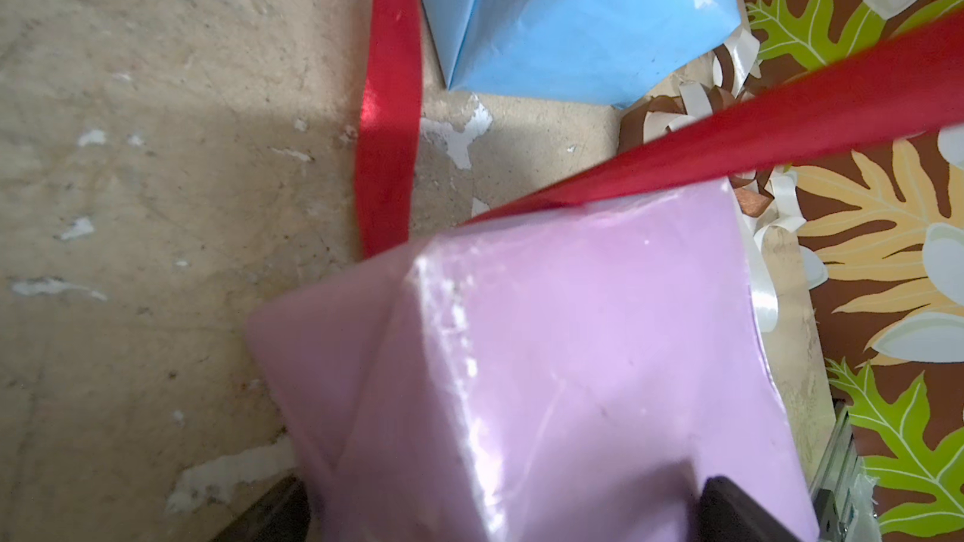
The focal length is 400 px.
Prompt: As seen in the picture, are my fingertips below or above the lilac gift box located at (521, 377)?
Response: below

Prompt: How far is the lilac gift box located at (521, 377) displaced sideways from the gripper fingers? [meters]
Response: right: 0.002 m

